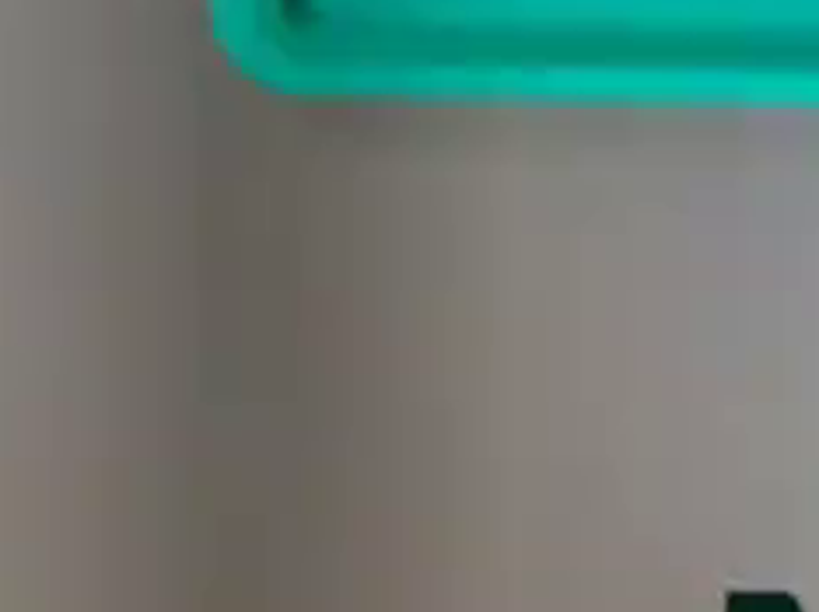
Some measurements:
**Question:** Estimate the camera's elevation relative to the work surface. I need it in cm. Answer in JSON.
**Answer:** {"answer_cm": 56.8}

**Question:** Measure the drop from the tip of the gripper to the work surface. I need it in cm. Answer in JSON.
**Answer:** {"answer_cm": 42.9}

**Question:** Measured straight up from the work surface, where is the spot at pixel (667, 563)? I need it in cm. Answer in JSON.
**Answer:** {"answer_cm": 0.0}

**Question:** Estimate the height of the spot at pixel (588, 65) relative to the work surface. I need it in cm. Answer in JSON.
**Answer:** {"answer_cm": 1.7}

